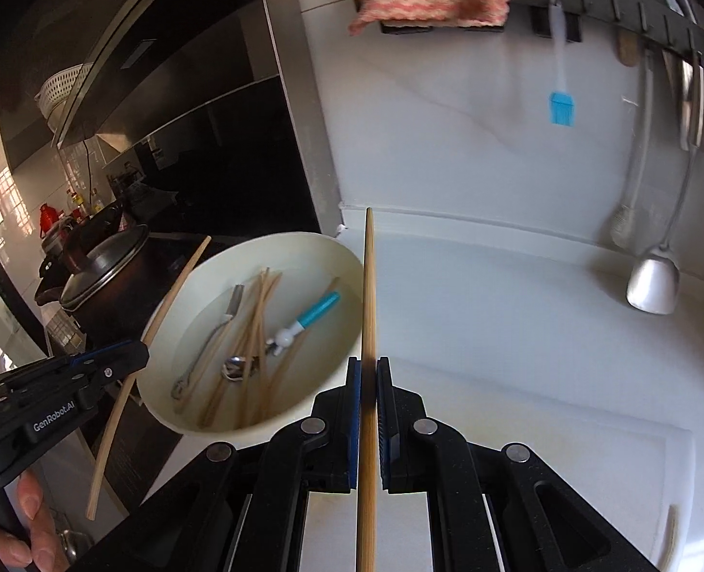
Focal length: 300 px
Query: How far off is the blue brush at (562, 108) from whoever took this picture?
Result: 8.6 inches.
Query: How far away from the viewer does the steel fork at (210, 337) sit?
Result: 14.0 inches.
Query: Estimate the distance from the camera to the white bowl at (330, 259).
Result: 15.1 inches.
